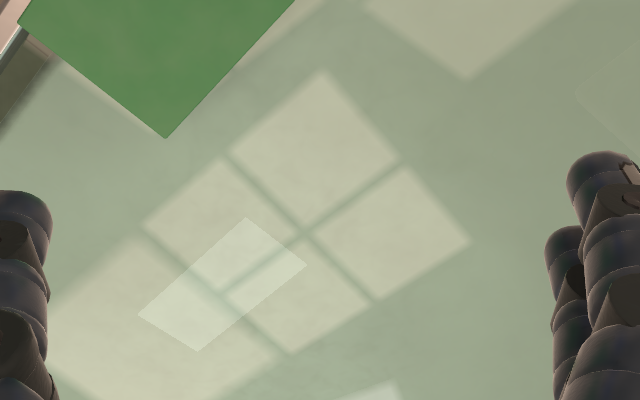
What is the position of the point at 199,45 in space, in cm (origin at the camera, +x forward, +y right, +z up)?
(41.0, -9.4, 12.1)

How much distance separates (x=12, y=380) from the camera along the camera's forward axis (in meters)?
0.071

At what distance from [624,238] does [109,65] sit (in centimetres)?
41.4

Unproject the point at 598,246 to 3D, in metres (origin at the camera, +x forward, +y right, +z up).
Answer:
(0.086, 0.046, -0.008)

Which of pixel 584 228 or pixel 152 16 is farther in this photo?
pixel 152 16

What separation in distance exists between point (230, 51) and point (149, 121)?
95mm

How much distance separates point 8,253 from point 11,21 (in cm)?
42.4

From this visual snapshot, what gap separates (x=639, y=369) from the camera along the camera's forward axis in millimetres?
60

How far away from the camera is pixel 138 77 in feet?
1.390

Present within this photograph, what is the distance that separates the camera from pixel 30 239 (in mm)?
100

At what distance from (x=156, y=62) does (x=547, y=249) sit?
368 millimetres

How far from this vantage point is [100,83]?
426mm

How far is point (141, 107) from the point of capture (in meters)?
0.438

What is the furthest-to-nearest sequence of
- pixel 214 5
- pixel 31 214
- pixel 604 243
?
pixel 214 5 > pixel 31 214 > pixel 604 243

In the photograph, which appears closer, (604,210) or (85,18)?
(604,210)

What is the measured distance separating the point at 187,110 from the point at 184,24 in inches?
2.78

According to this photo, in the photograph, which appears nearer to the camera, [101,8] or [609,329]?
[609,329]

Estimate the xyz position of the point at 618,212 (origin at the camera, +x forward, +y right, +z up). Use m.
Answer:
(0.089, 0.051, -0.002)

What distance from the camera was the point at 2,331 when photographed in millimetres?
77

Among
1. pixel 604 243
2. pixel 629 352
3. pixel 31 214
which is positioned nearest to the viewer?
pixel 629 352

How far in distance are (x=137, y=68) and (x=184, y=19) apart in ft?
0.188

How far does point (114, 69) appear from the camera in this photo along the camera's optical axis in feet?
1.379

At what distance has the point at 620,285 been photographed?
0.073 m
